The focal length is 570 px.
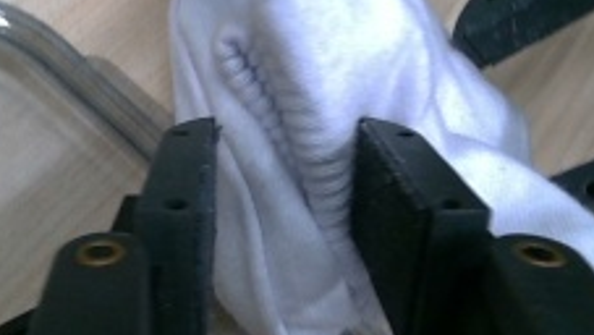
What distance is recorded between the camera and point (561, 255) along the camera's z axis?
0.069 metres

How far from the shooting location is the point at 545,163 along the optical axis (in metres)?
0.182

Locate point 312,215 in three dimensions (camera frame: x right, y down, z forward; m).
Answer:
(0.002, 0.008, 0.100)

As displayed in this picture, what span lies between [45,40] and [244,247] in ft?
0.216

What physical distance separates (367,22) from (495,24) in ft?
0.173

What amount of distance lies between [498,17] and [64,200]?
0.102m

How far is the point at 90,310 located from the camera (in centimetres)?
5.9

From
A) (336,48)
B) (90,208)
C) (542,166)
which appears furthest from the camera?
(542,166)

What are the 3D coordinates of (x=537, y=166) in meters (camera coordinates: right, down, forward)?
(0.073, 0.000, 0.180)

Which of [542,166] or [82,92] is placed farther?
[542,166]

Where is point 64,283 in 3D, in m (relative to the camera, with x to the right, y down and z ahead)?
(-0.026, 0.013, 0.062)

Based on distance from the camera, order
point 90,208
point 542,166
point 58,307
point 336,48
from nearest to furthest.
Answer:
1. point 58,307
2. point 336,48
3. point 90,208
4. point 542,166

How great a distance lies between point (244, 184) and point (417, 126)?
0.031m

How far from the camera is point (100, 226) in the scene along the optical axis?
0.119 meters

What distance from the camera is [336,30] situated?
88 mm

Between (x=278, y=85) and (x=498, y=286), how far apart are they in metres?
0.044

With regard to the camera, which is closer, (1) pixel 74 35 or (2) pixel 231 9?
(2) pixel 231 9

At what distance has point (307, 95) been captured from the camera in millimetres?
89

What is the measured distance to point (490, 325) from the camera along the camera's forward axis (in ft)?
0.235

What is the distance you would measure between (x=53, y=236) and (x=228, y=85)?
0.168 feet

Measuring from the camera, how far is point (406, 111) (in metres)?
0.095

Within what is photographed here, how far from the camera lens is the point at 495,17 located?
12.9 cm
